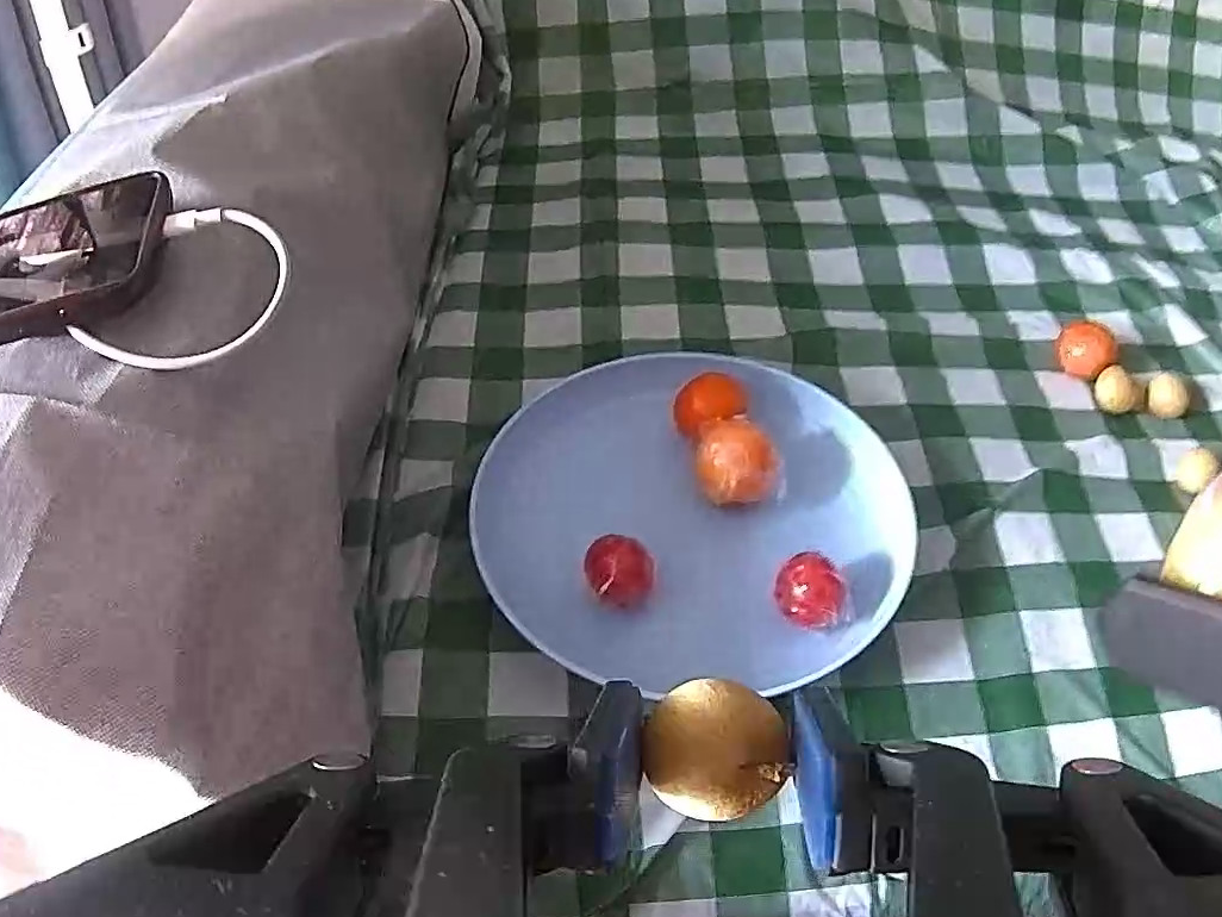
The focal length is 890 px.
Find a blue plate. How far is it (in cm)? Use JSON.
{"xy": [591, 461], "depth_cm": 41.1}
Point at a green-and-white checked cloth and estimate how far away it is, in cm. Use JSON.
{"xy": [896, 47], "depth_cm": 62.7}
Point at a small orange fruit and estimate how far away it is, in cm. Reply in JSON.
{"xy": [736, 461], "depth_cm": 39.1}
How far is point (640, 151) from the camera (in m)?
0.62
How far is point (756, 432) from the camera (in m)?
0.40
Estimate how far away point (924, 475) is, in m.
0.44
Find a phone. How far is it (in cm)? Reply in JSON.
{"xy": [62, 262], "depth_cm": 24.4}
